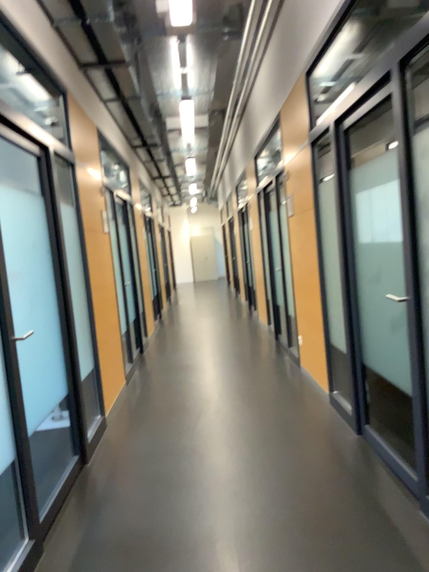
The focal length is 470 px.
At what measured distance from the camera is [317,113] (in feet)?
13.1

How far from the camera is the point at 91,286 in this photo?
380cm

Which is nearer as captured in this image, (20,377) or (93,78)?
(20,377)

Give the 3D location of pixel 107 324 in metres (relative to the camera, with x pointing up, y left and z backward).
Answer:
(-0.34, 0.93, -4.09)

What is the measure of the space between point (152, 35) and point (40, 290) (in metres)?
2.63

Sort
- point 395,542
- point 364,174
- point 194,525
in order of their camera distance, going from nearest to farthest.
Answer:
point 395,542, point 194,525, point 364,174

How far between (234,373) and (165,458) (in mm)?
1924

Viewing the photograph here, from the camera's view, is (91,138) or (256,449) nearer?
(256,449)

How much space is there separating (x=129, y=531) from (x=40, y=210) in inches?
72.8

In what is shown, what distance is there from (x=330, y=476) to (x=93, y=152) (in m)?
3.33

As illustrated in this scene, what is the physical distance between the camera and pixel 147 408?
13.4 ft

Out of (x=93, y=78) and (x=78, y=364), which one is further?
(x=93, y=78)

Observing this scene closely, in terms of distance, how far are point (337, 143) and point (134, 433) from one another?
8.19ft

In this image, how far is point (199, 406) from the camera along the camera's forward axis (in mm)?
3986

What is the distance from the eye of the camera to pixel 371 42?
3971 millimetres

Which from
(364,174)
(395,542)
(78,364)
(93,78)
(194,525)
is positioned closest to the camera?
(395,542)

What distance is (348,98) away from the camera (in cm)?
266

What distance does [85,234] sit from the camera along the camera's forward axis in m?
3.78

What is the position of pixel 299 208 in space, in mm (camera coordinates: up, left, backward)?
(680, -747, -4211)

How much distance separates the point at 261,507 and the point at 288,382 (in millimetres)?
2113

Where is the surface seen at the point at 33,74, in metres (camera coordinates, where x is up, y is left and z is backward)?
(1.32, 1.14, -2.96)

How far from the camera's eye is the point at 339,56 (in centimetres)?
398

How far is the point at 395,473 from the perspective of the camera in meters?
2.56
